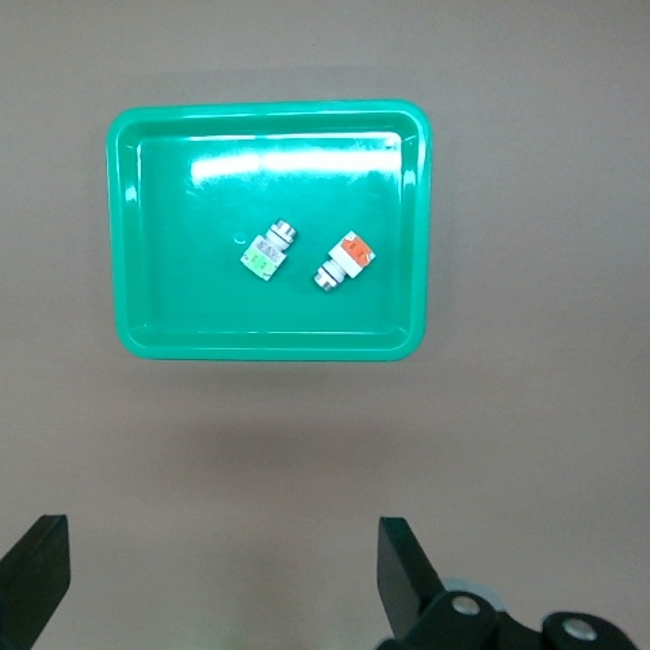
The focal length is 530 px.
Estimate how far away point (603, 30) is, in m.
0.508
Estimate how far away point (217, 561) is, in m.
0.641
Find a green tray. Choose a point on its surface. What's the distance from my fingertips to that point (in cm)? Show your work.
Where the fingertips would meet: at (225, 529), depth ~ 16.4 cm
Green tray: at (202, 176), depth ~ 56.5 cm
Ahead = object depth - fingertip depth = 56.5 - 16.4 = 40.1 cm
Right of the fingertips ~ -5.0 cm
Down from the fingertips ~ -22.9 cm
Total distance = sqrt(ahead**2 + right**2 + down**2) = sqrt(40.1**2 + (-5.0)**2 + (-22.9)**2) = 46.4 cm
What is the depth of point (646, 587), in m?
0.599
